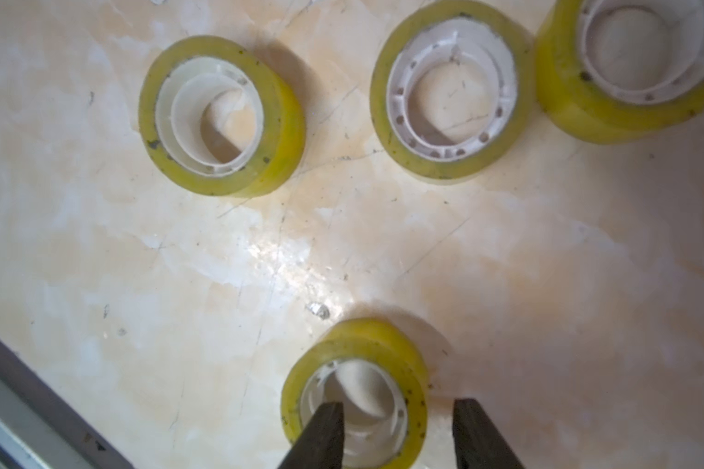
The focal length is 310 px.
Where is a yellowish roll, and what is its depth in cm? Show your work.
Position in the image: (208, 62)
Opposite edges: (170, 179), (266, 66)
Span in pixels = √((266 − 170)² + (179 − 66)²) = 148 px
True span ≈ 4.6 cm
Distance = focal length × true span ÷ span in pixels = 310 × 4.6 ÷ 148 = 9.6 cm
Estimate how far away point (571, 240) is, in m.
0.104
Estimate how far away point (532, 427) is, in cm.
11.1
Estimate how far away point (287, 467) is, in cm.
6.8
